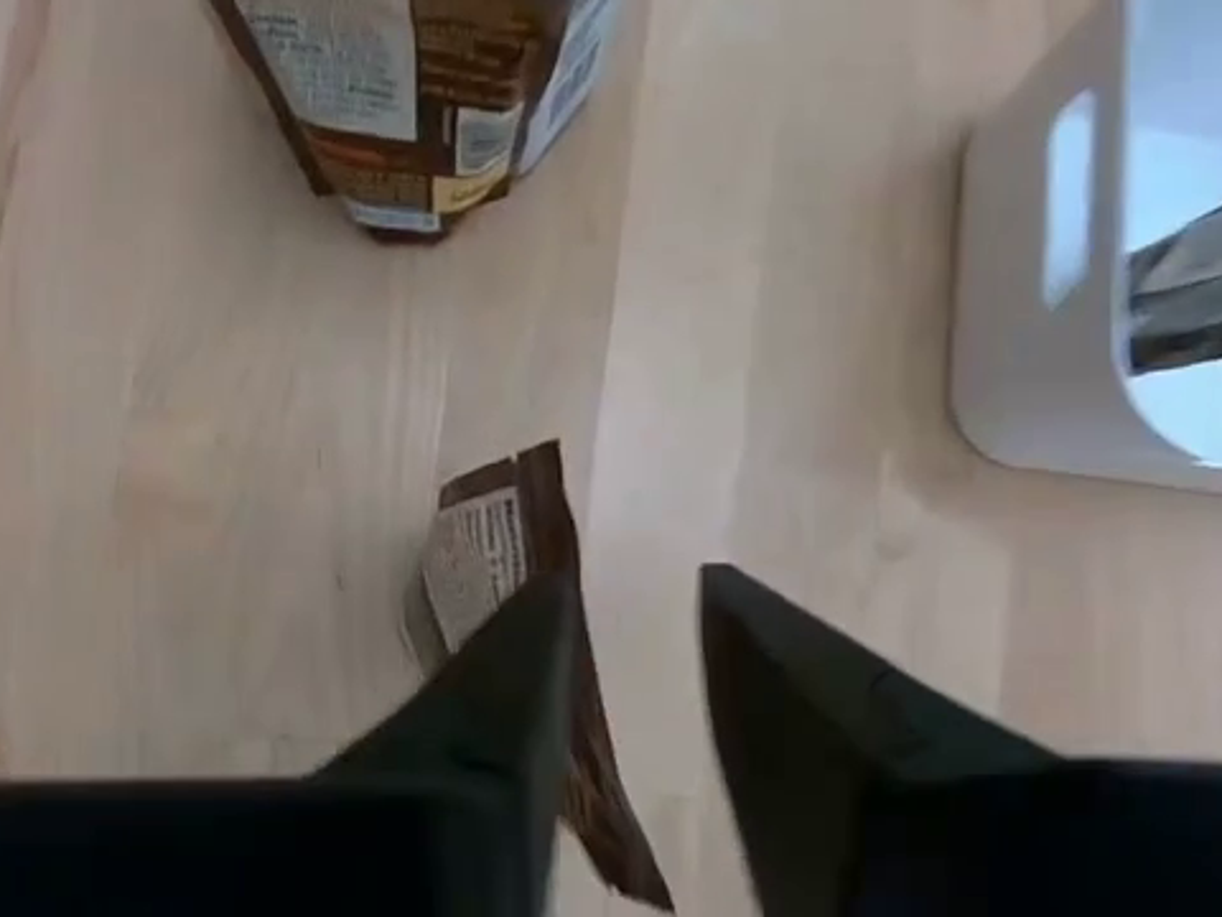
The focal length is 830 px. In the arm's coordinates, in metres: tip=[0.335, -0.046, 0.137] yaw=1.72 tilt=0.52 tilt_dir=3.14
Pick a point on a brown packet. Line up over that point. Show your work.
Brown packet: at (428, 90)
Going straight down, the gripper lands at: (536, 593)
Offset right in the image ≈ -0.031 m
Offset up in the image ≈ 0.115 m
Image right, in the arm's axes = (cos(yaw), sin(yaw)) = (cos(1.72), sin(1.72)) = (-0.149, 0.989)
Image up, in the arm's axes = (-sin(yaw), cos(yaw)) = (-0.989, -0.149)
Move = offset right × image right + offset up × image up = -0.031 × (-0.149, 0.989) + 0.115 × (-0.989, -0.149) = (-0.109, -0.048) m
Goal = tip + move = (0.335, -0.046) + (-0.109, -0.048) = (0.226, -0.094) m
Length of the move = √((-0.109)² + (-0.048)²) = 0.119 m
Lined up to begin with (within 0.02 m)? 0.119 ≥ 0.02, so no
